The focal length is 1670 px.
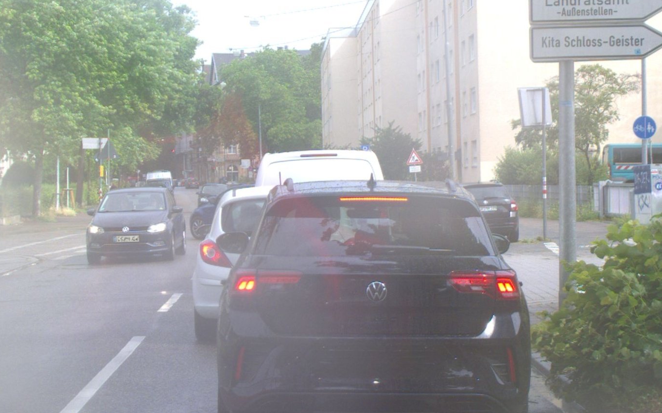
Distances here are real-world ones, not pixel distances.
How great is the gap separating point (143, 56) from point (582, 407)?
58930 millimetres

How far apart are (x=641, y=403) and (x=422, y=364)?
2.18 metres

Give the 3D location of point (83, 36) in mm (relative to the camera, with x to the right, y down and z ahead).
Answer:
(-9825, -6704, 65931)

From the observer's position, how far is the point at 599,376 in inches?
432

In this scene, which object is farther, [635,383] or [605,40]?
[605,40]

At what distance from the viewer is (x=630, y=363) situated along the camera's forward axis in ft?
34.7

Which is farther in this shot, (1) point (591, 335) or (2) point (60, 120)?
(2) point (60, 120)

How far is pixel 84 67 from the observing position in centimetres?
6533

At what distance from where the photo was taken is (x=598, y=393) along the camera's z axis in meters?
10.9

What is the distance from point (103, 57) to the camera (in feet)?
213

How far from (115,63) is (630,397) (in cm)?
5747

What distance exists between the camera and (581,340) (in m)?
11.1

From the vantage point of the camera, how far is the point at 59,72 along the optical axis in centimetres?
6533

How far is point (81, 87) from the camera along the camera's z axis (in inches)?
2552

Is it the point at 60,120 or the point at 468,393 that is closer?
the point at 468,393

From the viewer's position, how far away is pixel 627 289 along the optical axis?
35.8 feet

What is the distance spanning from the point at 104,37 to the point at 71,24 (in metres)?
1.96

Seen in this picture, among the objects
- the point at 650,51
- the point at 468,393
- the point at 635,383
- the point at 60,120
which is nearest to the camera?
the point at 468,393

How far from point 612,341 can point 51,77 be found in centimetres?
5591

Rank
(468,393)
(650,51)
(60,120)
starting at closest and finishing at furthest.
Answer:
1. (468,393)
2. (650,51)
3. (60,120)

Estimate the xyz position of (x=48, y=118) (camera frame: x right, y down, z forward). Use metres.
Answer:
(-10.86, -3.36, 63.91)

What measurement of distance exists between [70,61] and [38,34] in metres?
1.94

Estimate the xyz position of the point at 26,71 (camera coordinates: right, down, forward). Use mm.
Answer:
(-12046, -5321, 65795)
